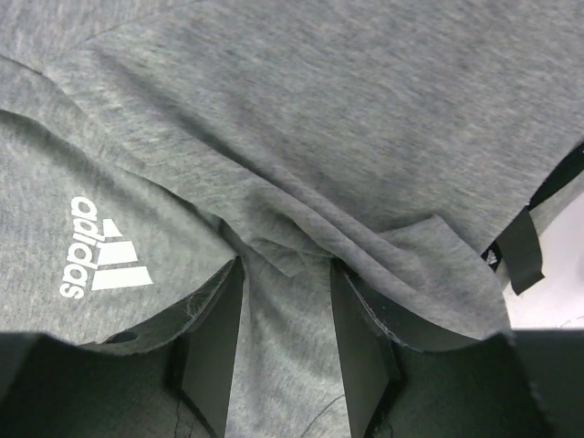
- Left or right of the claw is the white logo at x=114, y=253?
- Left, that's it.
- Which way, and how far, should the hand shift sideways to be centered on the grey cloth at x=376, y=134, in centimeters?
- 3.5 centimeters right.
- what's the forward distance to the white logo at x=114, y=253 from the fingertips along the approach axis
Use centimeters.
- About 1.0 centimeters along the axis.
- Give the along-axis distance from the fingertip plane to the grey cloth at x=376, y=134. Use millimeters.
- About 31 millimeters, forward only.
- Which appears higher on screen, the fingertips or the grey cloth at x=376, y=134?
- The grey cloth at x=376, y=134 is higher in the 2D image.
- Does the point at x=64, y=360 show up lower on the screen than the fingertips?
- Yes.
